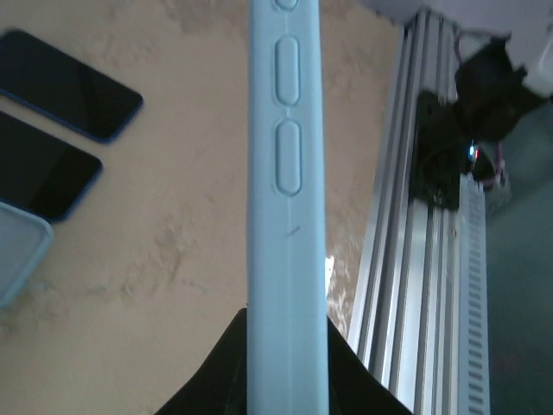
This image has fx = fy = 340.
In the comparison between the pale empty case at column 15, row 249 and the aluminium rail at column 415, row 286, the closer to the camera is the pale empty case.
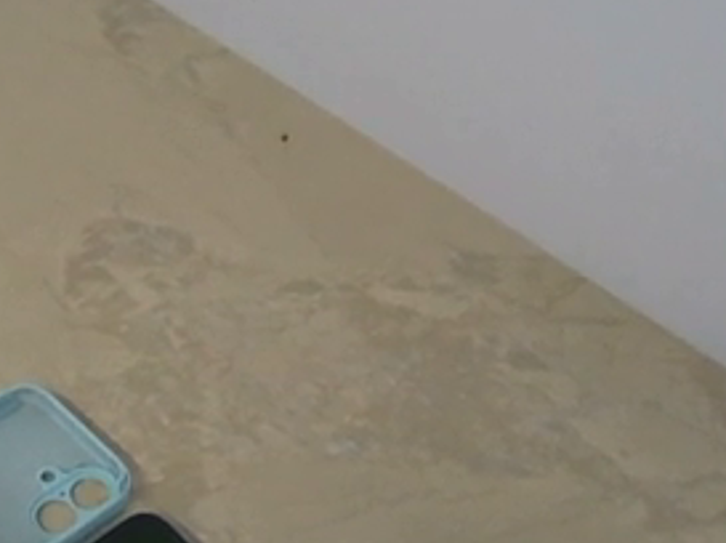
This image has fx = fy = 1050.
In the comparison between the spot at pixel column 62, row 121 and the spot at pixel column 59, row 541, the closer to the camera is the spot at pixel column 59, row 541.
